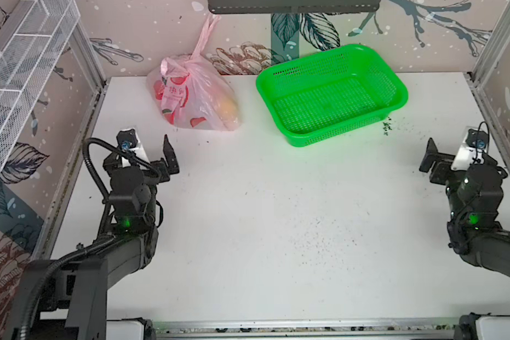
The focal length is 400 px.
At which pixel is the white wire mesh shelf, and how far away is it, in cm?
(45, 23), 94.7 cm
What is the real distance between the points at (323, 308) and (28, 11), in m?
0.907
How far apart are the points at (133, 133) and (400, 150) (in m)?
0.710
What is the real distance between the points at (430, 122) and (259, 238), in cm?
59.8
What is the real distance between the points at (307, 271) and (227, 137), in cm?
40.6
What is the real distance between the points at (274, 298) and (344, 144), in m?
0.443
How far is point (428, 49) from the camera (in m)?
1.226
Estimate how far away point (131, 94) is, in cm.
122.3
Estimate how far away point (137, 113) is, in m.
1.179
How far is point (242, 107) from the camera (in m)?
1.162
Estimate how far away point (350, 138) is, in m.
1.104
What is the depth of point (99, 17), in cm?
111.8
